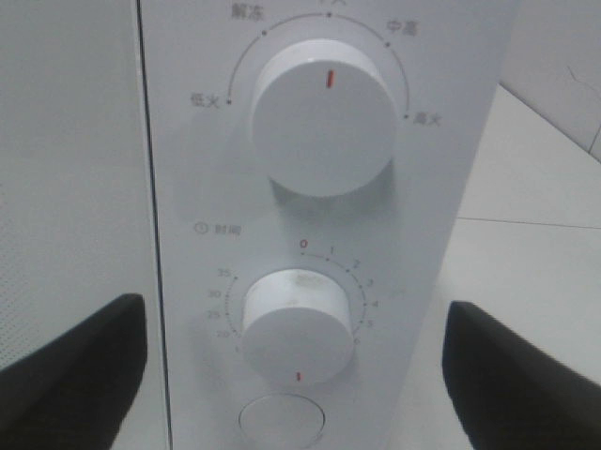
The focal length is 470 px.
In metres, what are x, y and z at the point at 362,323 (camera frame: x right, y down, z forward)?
(0.022, 0.041, 0.166)

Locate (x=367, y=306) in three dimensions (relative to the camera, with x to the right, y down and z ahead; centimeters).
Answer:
(2.3, 3.3, 16.1)

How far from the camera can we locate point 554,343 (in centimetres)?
30.0

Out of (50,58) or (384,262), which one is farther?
(384,262)

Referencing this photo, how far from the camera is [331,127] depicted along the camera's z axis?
112 mm

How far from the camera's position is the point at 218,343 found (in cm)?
16.6

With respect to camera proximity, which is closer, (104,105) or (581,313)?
(104,105)

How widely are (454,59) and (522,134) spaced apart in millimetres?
568

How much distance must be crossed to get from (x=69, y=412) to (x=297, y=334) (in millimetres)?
80

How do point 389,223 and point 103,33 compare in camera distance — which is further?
point 389,223

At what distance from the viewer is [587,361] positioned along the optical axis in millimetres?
291

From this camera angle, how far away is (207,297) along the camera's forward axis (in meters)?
0.15

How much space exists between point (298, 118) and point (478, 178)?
43.1 centimetres

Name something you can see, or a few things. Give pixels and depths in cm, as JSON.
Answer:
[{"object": "round button", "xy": [283, 423], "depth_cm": 19.2}]

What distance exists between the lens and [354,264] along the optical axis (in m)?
0.15

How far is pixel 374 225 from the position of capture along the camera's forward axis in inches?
5.68

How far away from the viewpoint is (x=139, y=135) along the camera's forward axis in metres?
0.13

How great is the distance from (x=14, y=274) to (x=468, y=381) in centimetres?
13.5
